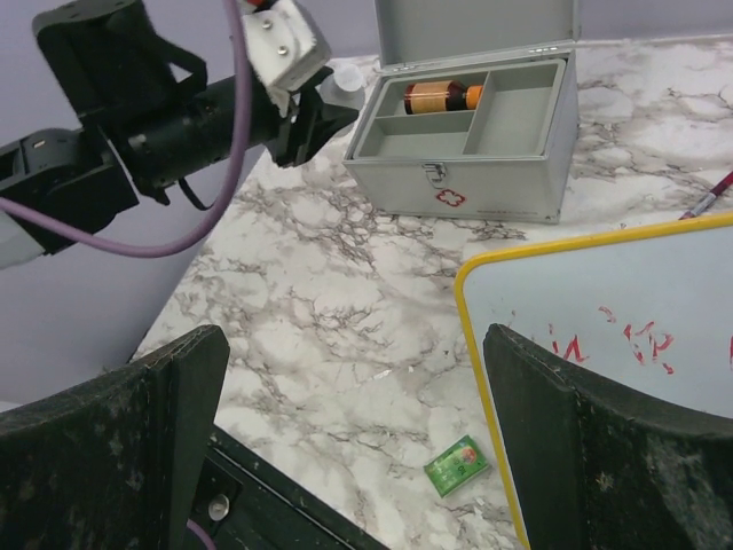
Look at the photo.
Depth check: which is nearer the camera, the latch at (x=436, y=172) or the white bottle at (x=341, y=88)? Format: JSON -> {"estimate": "white bottle"}
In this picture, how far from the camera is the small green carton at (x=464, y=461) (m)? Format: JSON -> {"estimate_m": 0.441}
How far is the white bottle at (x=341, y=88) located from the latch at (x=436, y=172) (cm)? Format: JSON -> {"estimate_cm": 15.2}
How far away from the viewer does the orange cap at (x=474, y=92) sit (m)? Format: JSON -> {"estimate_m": 0.534}
